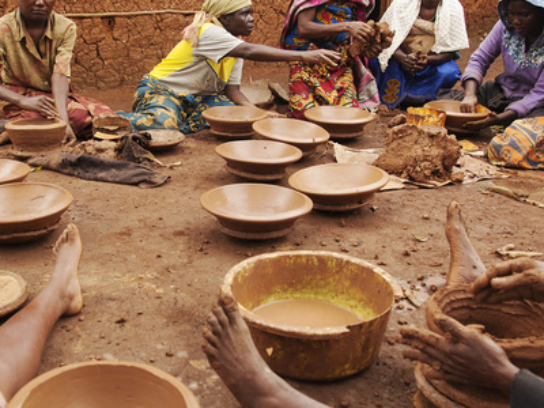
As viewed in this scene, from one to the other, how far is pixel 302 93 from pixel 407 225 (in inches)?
94.4

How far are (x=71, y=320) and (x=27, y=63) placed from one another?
9.55 ft

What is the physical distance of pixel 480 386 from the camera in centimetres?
166

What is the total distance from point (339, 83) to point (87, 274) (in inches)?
139

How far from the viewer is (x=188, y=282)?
2652 mm

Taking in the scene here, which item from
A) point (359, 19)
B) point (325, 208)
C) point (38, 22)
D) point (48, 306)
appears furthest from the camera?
point (359, 19)

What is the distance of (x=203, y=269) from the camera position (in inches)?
109

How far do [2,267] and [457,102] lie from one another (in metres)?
4.01

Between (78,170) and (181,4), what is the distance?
9.17 ft

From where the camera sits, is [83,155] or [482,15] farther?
[482,15]

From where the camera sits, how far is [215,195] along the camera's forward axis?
3.09 metres

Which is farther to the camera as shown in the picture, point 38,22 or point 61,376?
point 38,22

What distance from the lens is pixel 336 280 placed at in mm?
2346

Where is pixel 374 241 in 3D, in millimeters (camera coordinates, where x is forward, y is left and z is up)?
(3148, -558, -203)

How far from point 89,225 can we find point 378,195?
1.84m

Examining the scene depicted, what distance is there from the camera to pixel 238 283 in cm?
215

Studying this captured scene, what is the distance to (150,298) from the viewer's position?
250 cm

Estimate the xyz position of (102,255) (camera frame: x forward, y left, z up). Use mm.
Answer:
(2866, 851, -256)

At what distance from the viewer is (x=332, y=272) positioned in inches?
92.2

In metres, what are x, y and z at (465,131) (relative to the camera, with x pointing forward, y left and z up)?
(5.08, -1.70, 0.64)

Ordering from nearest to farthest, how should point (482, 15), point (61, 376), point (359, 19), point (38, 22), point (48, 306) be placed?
point (61, 376)
point (48, 306)
point (38, 22)
point (359, 19)
point (482, 15)

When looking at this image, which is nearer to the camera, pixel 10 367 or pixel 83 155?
pixel 10 367

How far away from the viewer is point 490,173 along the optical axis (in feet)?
13.9
